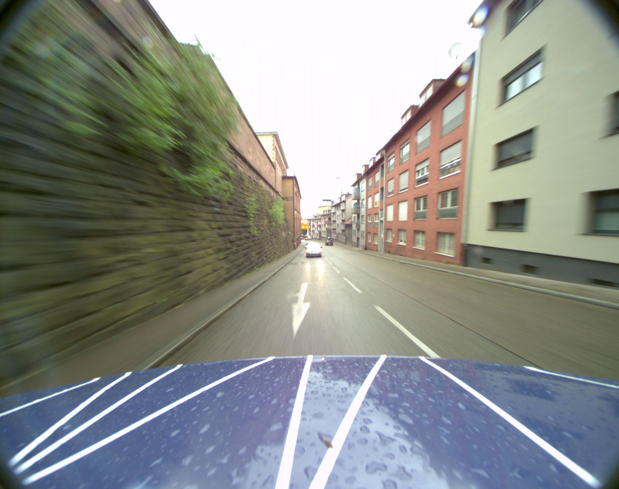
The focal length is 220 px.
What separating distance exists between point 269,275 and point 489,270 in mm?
10946

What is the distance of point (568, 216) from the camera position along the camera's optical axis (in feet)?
23.8

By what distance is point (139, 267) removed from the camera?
14.1 ft

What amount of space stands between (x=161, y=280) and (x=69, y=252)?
70.7 inches

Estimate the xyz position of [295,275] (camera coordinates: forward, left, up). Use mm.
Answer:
(11478, 795, -1524)

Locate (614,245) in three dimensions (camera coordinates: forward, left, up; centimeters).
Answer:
(615, -859, 4)

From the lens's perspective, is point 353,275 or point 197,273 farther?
point 353,275

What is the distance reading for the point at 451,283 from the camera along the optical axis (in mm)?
8976

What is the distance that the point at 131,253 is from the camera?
413 cm

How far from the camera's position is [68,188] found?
3276 millimetres

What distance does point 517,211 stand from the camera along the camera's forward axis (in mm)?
9345

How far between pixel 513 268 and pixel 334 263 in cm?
1044

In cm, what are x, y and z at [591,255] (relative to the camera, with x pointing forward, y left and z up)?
(666, -861, -25)

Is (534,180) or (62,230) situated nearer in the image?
(62,230)

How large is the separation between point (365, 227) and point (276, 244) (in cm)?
2050

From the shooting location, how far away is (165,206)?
5.42 metres

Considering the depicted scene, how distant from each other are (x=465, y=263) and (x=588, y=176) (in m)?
6.32

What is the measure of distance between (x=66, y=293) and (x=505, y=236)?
1377cm

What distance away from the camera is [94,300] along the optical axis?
3300 mm

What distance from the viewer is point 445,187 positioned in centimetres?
1420

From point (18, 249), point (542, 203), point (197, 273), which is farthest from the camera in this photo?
point (542, 203)

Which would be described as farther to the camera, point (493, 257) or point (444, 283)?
point (493, 257)

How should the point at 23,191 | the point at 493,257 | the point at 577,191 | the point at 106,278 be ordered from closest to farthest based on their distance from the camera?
the point at 23,191 < the point at 106,278 < the point at 577,191 < the point at 493,257
